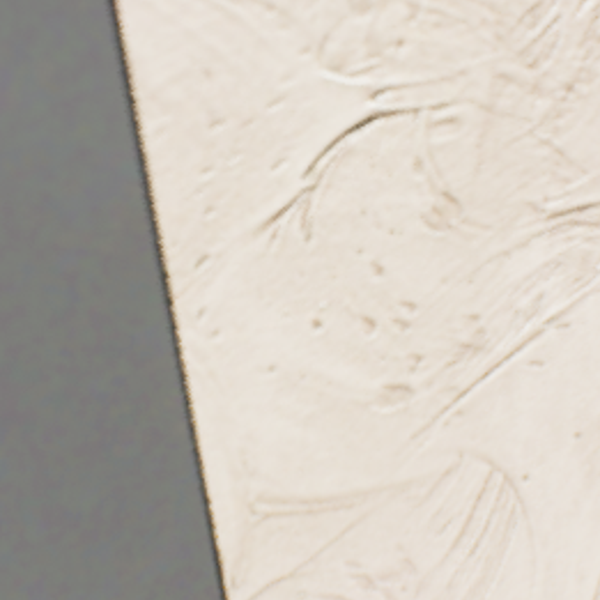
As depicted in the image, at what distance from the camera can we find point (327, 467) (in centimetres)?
47

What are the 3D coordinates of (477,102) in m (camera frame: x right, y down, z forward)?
(0.10, -0.11, 0.40)

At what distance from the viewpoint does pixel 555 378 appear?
545mm

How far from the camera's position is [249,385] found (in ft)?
1.37

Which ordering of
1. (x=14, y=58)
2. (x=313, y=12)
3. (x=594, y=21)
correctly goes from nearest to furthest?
(x=14, y=58) < (x=313, y=12) < (x=594, y=21)

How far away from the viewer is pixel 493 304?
0.48 m

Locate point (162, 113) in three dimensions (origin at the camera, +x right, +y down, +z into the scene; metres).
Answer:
(-0.06, -0.09, 0.32)

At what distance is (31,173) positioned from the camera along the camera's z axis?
28 centimetres

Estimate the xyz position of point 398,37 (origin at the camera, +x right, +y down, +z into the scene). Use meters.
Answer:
(0.05, -0.14, 0.36)

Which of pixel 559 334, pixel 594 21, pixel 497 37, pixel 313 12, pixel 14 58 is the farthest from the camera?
pixel 559 334

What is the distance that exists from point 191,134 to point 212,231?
5 cm

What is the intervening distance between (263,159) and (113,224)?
0.09 metres

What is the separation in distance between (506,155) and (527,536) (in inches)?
13.0

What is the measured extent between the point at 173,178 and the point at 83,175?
2.2 inches

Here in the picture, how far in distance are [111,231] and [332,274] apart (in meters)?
0.14

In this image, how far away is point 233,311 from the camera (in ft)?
1.28

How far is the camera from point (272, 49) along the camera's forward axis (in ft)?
1.09

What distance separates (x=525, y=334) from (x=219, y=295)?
0.23m

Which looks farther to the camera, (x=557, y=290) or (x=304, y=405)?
(x=557, y=290)

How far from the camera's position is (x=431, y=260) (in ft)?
1.44

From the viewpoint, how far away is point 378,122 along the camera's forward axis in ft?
1.24

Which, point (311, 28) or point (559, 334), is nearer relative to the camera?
point (311, 28)

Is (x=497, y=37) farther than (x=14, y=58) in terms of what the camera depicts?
Yes
